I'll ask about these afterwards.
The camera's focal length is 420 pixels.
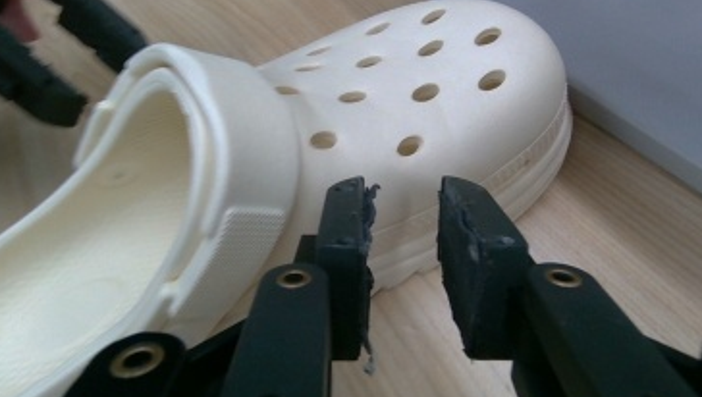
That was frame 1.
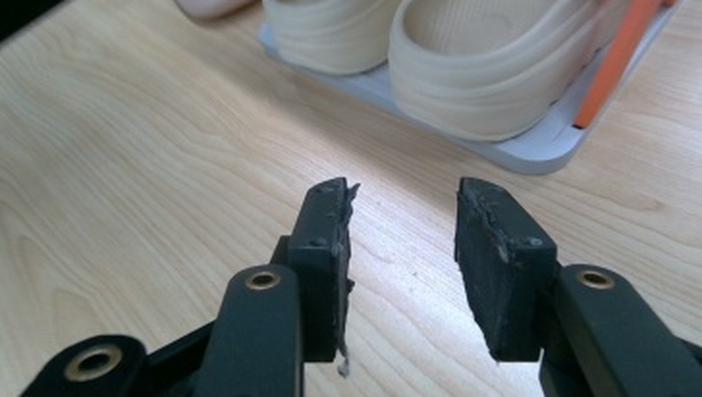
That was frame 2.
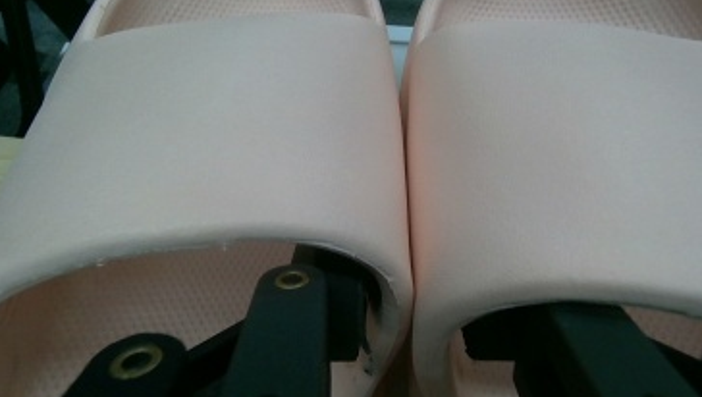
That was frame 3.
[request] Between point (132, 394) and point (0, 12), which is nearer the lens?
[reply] Point (132, 394).
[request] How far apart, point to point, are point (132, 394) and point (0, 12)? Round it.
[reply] 154 cm.
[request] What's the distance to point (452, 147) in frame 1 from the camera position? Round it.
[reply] 13 cm.
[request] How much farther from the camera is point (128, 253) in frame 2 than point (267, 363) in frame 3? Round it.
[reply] 19 cm.
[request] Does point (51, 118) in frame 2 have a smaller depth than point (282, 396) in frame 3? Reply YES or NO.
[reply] NO.
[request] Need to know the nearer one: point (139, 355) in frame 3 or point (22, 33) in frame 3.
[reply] Point (139, 355) in frame 3.
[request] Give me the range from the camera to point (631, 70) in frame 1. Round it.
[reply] 19 cm.
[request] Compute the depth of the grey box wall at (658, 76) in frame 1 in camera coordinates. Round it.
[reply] 18 cm.
